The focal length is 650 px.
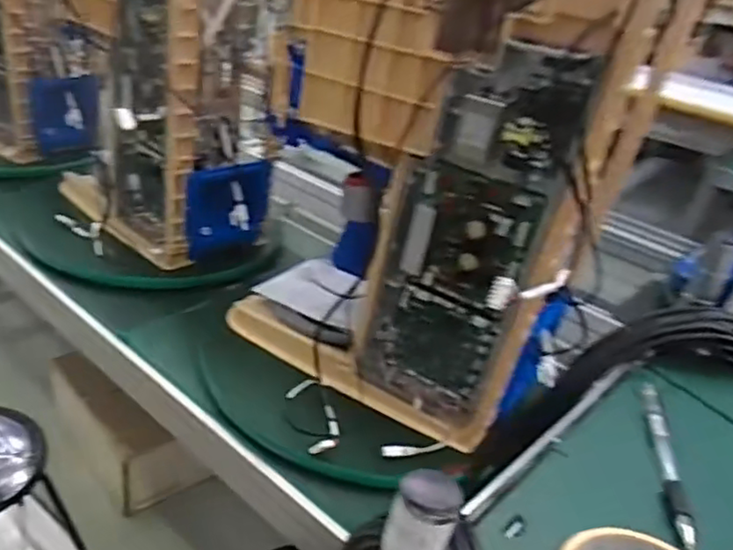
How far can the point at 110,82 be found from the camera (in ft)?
4.767

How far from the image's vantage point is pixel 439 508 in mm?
259

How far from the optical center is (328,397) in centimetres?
118.0

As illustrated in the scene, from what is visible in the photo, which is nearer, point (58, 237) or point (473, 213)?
point (473, 213)

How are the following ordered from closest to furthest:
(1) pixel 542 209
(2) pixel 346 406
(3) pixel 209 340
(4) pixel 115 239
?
(1) pixel 542 209
(2) pixel 346 406
(3) pixel 209 340
(4) pixel 115 239

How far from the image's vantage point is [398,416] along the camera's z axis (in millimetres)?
1181

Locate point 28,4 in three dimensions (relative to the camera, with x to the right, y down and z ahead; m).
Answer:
(-0.886, -0.702, 1.649)

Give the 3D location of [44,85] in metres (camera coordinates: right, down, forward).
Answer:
(-0.895, -0.522, 1.735)

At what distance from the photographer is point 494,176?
0.991 metres

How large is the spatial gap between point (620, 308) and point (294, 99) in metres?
1.525

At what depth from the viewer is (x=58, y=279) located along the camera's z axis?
1.416 m

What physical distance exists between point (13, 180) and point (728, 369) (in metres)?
1.707

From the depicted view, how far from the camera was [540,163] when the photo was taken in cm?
92.9

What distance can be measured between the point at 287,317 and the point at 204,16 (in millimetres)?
633

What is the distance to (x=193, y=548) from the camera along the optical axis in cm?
151.9

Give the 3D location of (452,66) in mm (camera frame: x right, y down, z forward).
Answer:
(103, -271, 928)

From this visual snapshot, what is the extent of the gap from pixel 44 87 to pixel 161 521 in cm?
122.5

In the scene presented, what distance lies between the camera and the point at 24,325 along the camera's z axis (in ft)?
6.428

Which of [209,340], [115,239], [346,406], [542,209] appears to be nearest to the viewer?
[542,209]

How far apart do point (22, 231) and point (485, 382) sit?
3.761 ft

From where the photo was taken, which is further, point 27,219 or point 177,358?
point 27,219

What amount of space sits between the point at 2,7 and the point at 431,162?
1.286 metres

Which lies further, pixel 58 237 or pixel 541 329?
pixel 58 237
